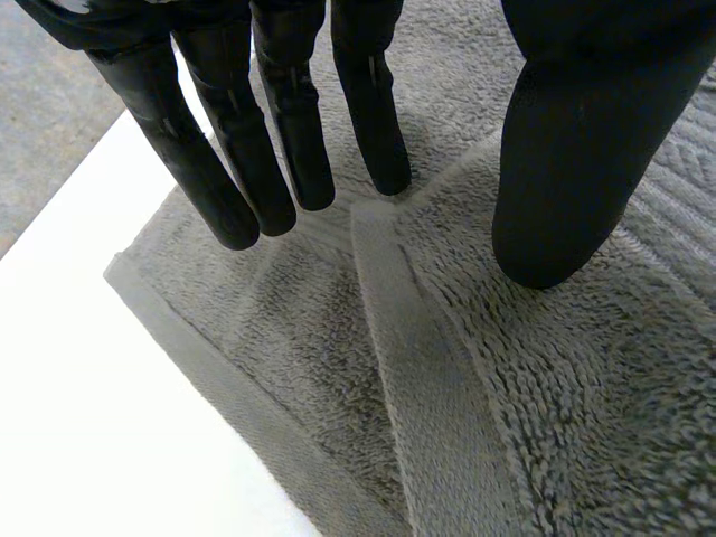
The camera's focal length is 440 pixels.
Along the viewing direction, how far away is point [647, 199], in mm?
approximately 117mm

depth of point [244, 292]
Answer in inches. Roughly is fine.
approximately 7in

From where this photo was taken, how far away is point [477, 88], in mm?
approximately 163mm

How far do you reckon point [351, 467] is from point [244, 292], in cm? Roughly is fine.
approximately 9cm

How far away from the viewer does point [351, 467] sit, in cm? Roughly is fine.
approximately 12cm

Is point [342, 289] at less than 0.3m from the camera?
yes

